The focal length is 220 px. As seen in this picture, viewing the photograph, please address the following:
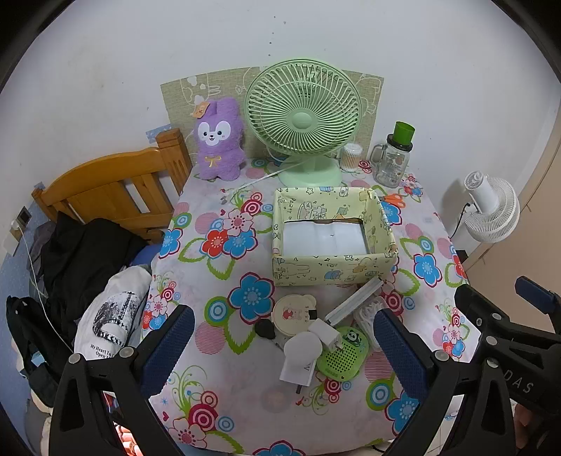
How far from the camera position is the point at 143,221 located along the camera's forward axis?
0.756 meters

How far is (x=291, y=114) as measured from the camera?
0.318 m

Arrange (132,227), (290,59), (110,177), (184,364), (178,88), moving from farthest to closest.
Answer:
(132,227) → (110,177) → (178,88) → (184,364) → (290,59)

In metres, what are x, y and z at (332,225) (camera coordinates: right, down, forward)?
(0.107, -0.041, 0.449)

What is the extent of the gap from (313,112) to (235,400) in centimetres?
48.1

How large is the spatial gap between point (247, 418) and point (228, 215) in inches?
16.21

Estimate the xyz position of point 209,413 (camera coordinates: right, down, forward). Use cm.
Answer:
(-11.6, 26.6, 24.9)

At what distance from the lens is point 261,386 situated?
0.919 ft

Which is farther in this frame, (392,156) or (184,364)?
(392,156)

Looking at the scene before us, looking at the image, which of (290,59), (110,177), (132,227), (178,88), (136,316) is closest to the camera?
(290,59)

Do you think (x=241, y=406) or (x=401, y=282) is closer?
(x=241, y=406)

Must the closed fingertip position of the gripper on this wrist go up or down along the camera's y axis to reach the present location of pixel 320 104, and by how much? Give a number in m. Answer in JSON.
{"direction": "up", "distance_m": 0.264}

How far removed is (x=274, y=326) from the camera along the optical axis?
0.337 m

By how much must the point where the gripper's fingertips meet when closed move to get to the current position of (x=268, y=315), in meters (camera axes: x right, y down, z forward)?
(-0.023, 0.084, 0.218)

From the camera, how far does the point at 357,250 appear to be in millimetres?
413

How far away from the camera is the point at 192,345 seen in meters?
0.315

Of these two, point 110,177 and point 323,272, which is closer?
point 323,272

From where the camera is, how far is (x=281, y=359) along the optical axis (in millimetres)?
306

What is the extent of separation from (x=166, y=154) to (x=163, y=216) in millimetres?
298

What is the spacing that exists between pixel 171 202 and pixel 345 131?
0.656 metres

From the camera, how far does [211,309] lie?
1.160 feet

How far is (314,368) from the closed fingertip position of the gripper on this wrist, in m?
0.210

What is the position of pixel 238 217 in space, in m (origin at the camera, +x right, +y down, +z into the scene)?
(-0.100, -0.061, 0.474)

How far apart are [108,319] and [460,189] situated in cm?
138.1

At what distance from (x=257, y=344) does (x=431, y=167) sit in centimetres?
80.9

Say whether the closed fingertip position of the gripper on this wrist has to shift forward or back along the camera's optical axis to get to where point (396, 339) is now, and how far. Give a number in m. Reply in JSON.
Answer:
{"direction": "back", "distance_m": 0.048}

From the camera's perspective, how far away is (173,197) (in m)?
0.706
